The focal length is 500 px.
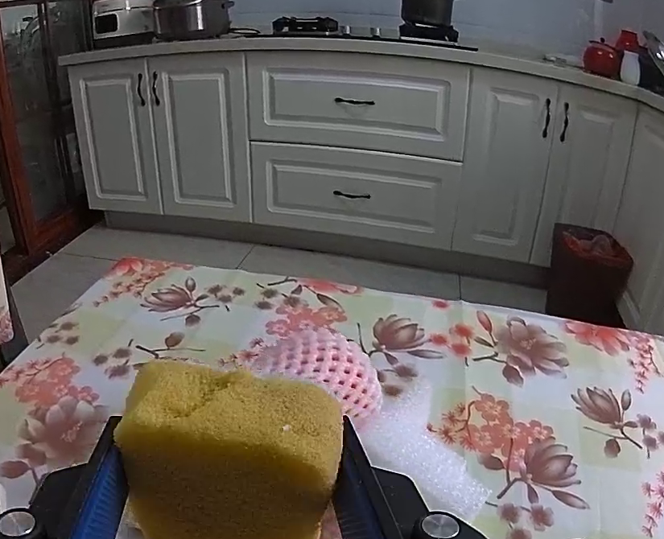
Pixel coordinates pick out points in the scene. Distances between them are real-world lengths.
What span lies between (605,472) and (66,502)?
357 millimetres

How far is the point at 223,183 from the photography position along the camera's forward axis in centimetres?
180.2

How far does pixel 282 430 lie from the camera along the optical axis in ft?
0.309

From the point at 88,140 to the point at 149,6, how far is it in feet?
2.129

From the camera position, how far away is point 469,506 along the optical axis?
0.224 metres

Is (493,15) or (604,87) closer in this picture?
(604,87)

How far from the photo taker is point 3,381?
340 mm

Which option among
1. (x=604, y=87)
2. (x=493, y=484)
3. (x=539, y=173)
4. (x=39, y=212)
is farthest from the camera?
(x=39, y=212)

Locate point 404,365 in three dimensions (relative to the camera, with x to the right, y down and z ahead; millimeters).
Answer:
(61, 77, 399)

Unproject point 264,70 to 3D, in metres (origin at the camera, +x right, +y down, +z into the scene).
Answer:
(-0.203, -0.675, 1.575)

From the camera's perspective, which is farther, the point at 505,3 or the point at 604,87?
the point at 505,3

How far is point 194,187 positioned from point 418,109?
886 mm

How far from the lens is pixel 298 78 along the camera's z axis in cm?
157.0

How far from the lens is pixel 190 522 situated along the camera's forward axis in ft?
0.342

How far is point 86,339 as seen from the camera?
0.402m

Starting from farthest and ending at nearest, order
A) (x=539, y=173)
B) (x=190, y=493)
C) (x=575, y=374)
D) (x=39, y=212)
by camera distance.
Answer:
(x=39, y=212), (x=539, y=173), (x=575, y=374), (x=190, y=493)

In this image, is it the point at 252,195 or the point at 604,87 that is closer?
the point at 604,87

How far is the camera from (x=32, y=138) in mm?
1755

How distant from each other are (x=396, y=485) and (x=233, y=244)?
6.170 feet

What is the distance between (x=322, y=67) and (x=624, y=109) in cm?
101.7

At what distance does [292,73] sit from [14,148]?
1.128m

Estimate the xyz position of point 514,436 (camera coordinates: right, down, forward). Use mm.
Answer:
(139, 118, 335)

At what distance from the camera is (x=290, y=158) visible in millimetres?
1711
